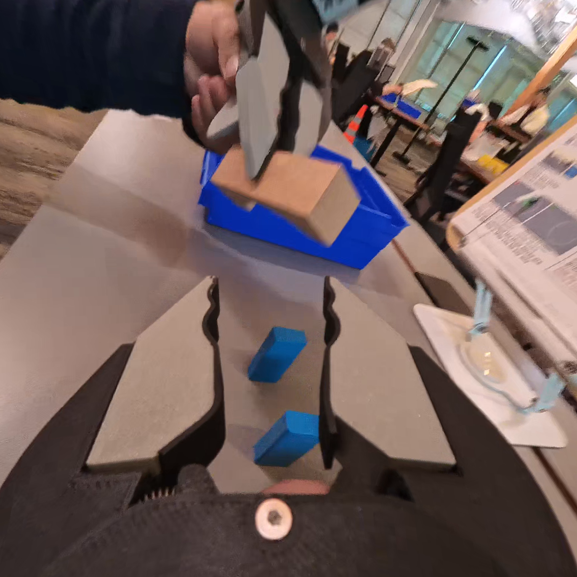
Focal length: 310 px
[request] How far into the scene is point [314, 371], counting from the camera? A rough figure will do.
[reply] 13 inches
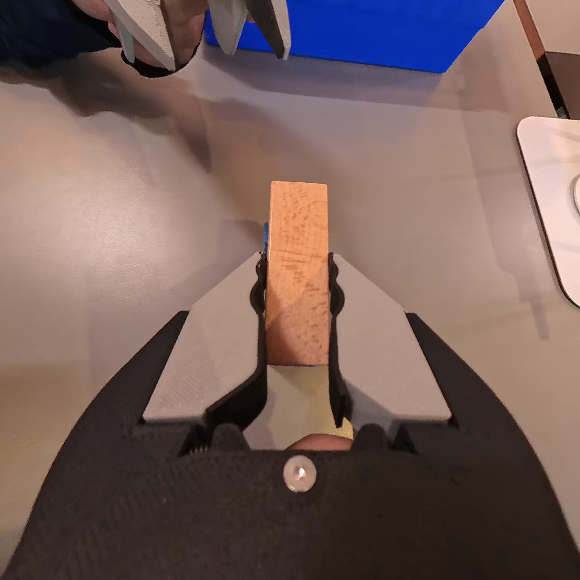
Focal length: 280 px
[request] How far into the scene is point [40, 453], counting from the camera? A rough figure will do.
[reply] 7 inches
